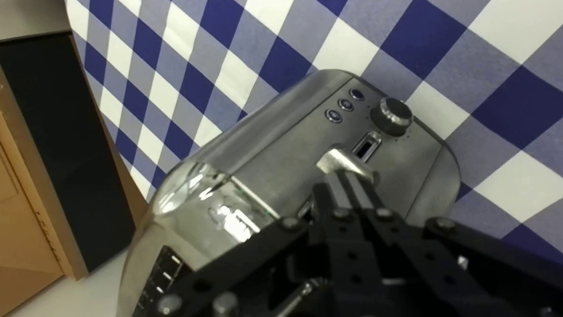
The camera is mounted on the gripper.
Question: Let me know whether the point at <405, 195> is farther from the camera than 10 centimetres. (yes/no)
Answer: Yes.

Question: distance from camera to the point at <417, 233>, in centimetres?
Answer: It's 12.2 centimetres away.

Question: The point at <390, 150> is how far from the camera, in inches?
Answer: 8.9 inches or so.

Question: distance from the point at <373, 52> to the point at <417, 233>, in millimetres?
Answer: It's about 199 millimetres.

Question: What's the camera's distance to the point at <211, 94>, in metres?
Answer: 0.397 metres, roughly.

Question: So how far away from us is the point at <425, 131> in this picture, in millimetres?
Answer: Around 259 millimetres.

